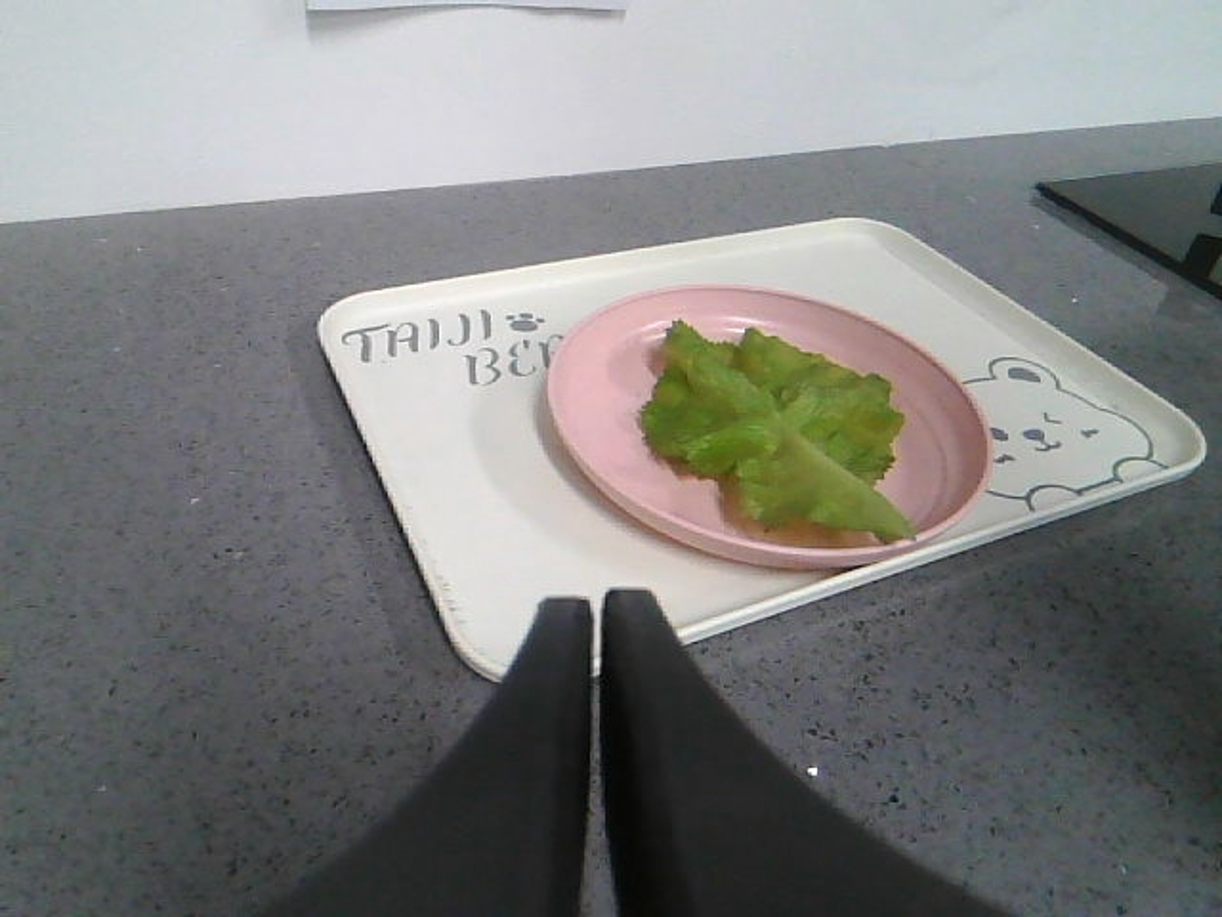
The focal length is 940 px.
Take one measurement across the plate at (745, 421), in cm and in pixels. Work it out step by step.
Real span ~ 19.5 cm
Endpoints: (548, 372), (985, 482)
Apparent span = sqrt((985 - 548)**2 + (482 - 372)**2) = 451 px
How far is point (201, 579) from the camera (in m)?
0.358
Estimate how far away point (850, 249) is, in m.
0.622
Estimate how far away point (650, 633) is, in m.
0.101
